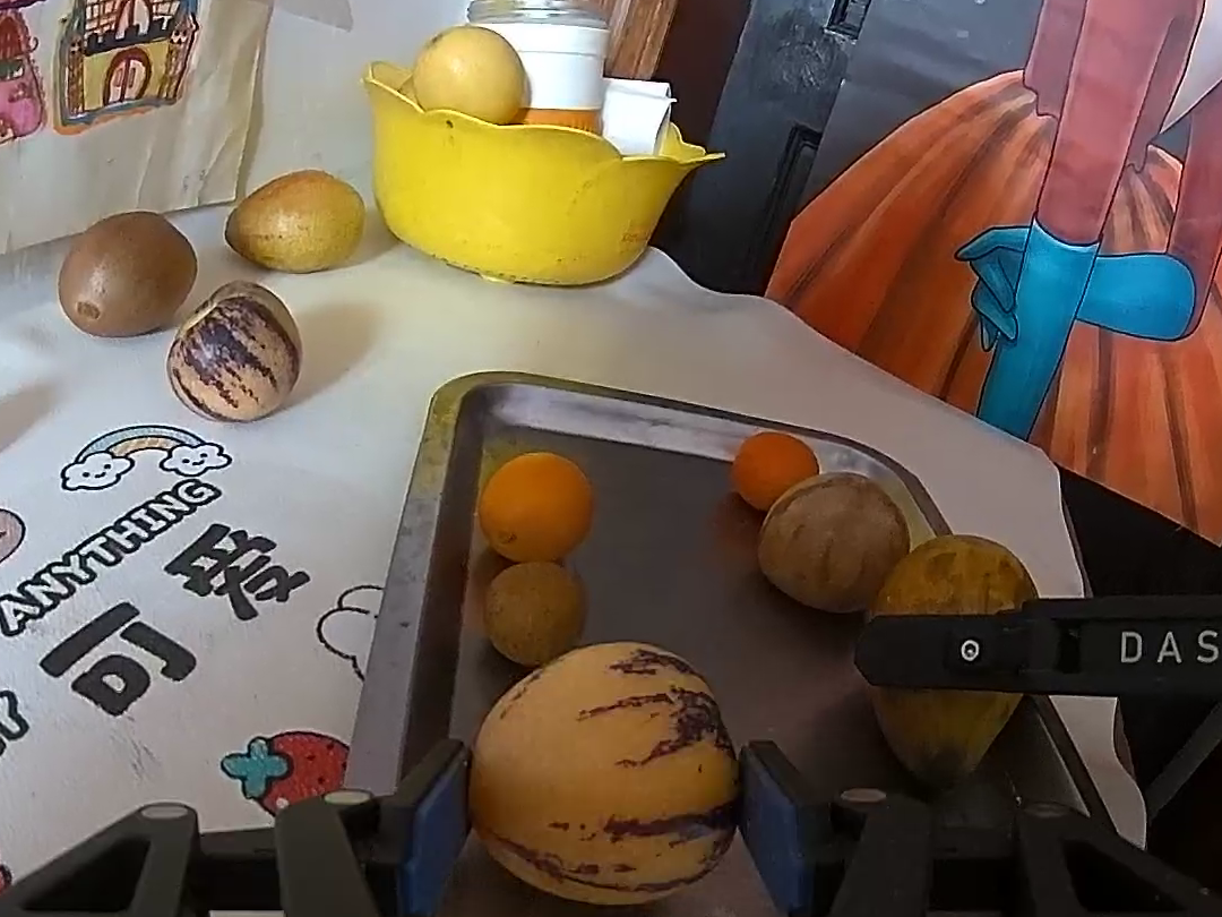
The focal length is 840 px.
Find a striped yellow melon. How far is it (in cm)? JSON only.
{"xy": [602, 773], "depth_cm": 13.1}
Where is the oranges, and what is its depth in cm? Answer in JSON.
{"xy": [534, 506], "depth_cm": 24.4}
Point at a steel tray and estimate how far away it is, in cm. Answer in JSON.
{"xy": [415, 565], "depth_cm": 22.3}
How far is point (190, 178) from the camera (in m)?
0.362
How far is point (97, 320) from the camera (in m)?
0.283
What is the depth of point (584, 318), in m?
0.446
